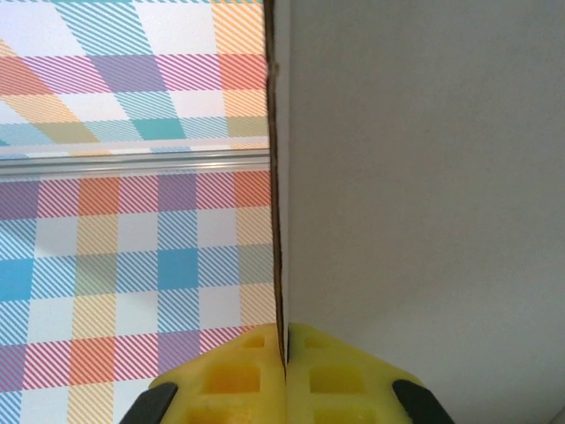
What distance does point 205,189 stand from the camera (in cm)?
80.6

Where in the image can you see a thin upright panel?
(424,177)

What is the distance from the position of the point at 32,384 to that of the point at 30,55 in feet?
2.025

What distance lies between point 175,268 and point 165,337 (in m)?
0.146

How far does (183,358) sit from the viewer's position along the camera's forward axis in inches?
28.23

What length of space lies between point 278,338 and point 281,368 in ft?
0.038

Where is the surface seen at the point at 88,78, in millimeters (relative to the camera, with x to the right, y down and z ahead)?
(-284, -202, 515)

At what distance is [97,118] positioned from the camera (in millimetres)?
624

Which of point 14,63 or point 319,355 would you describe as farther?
point 14,63

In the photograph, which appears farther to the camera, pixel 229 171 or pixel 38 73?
pixel 229 171

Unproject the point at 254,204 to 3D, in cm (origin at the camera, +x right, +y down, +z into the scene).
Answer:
(-5.5, -2.0, 80.7)

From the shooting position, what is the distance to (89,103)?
0.579 metres

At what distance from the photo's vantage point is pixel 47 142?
0.695 meters

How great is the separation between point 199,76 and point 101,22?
0.487 ft

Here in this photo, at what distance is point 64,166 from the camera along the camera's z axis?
0.772 m

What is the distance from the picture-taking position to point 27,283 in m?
0.728

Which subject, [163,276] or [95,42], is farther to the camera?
[163,276]

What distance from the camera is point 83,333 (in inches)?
28.07
